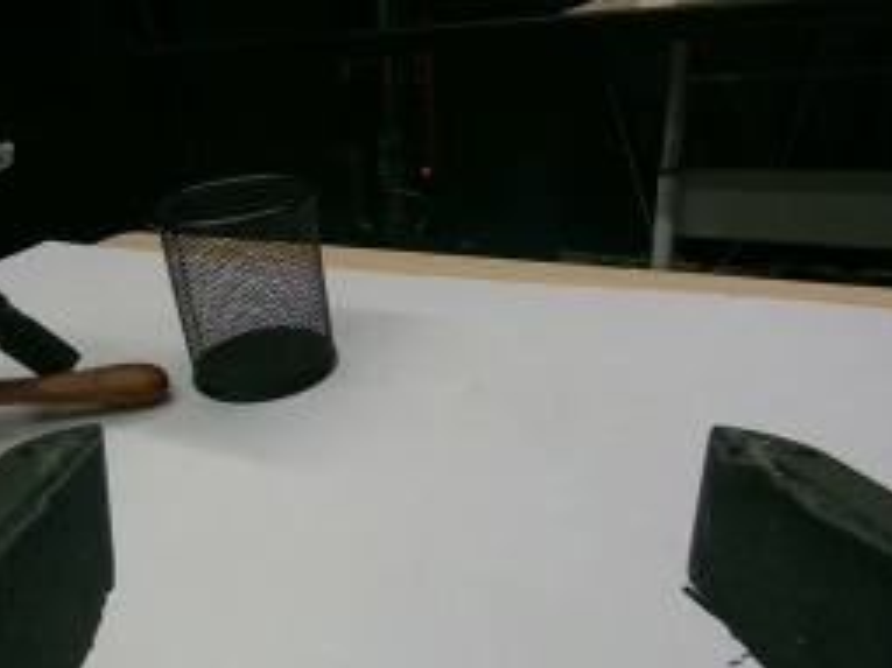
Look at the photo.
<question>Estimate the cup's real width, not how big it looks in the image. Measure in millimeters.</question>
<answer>Roughly 74 mm.</answer>
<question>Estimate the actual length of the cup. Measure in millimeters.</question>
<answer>Roughly 121 mm.</answer>
